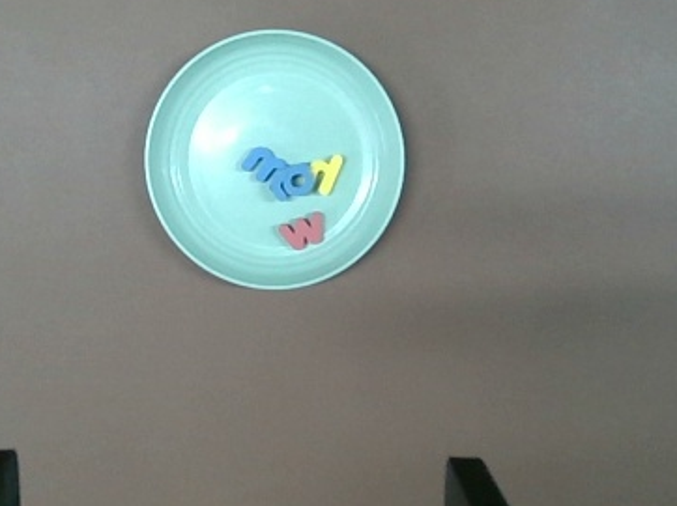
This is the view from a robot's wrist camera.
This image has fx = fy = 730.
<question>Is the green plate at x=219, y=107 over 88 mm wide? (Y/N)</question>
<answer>Y</answer>
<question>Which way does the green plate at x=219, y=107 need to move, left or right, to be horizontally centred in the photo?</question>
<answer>Right</answer>
